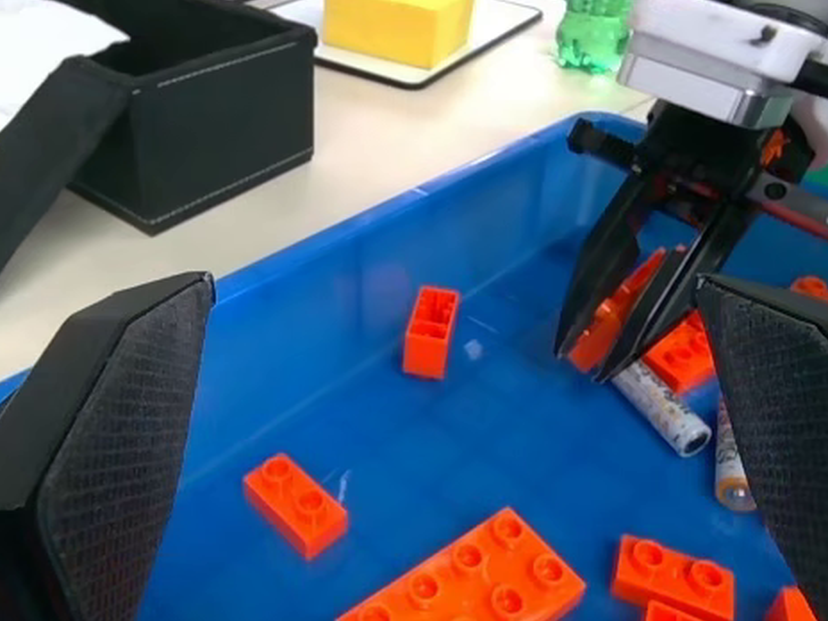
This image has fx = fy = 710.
> I need the length of the orange block at (289, 498). [centimeters] Just the number.
3.1
> How wide should I open the fingers to get around the orange block at (289, 498)? [centimeters] Just the number.
1.7
> need distance the blue bin at (302, 380) to the orange block at (289, 498)
[centimeters] Just the number.
4.9
